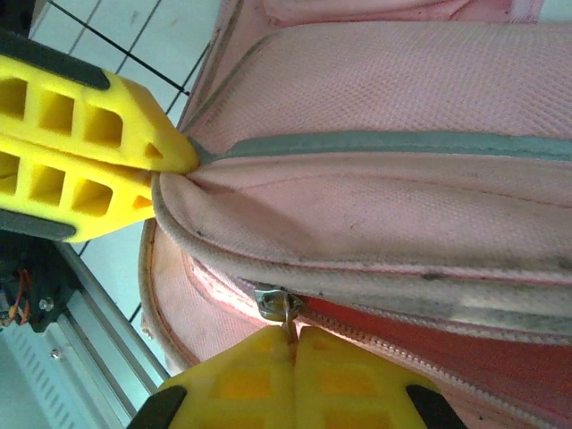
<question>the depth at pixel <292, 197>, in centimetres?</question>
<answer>I'd say 10.3 cm.</answer>
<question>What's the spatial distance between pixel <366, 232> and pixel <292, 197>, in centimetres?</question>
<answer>~2.5 cm</answer>
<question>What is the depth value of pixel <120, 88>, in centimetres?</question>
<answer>About 10.1 cm.</answer>
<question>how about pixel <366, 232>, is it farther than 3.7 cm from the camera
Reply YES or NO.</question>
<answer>YES.</answer>
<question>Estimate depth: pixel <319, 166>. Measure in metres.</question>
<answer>0.106 m from the camera.</answer>
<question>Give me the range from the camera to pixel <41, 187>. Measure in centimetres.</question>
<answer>Roughly 10.5 cm.</answer>
